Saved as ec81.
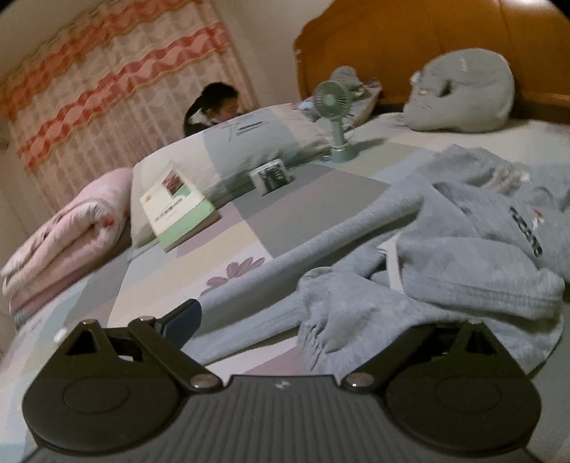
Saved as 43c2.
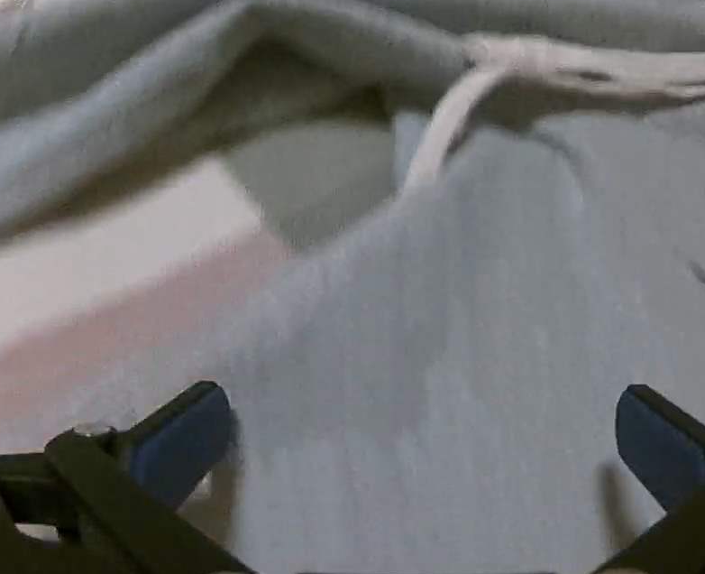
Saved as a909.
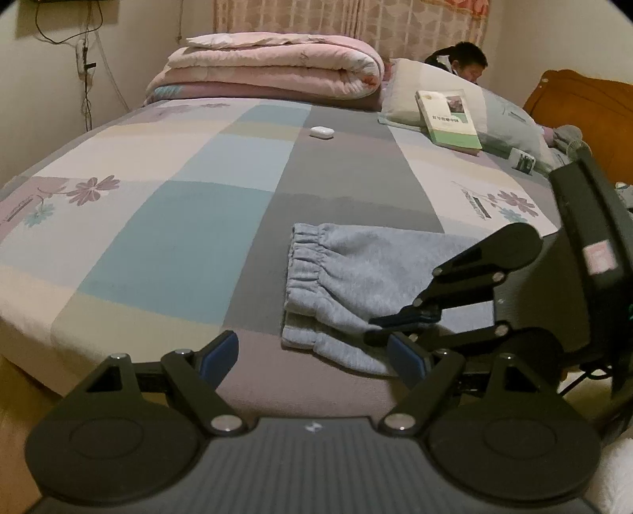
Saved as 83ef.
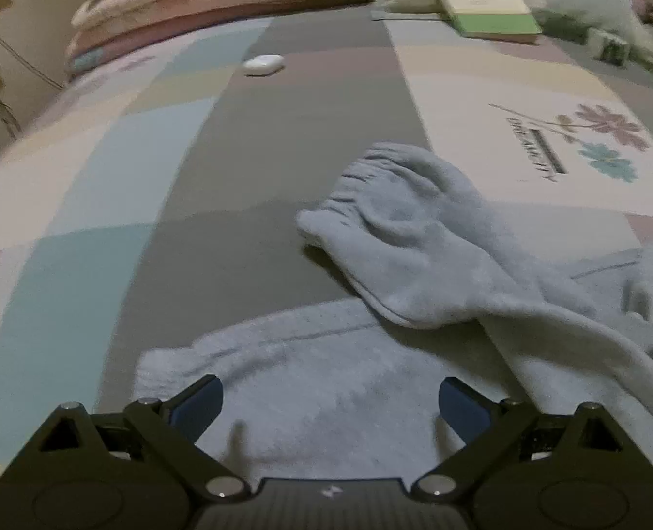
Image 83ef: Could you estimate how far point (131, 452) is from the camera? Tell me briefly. I'd estimate 8.0 cm.
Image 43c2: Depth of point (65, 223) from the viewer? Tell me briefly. 21.2 cm.
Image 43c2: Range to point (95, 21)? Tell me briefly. Estimated at 20.3 cm.
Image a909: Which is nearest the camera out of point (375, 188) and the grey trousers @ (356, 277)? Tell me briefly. The grey trousers @ (356, 277).
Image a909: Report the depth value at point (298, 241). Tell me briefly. Approximately 27.5 cm.
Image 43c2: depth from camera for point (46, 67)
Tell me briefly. 20.3 cm from the camera.
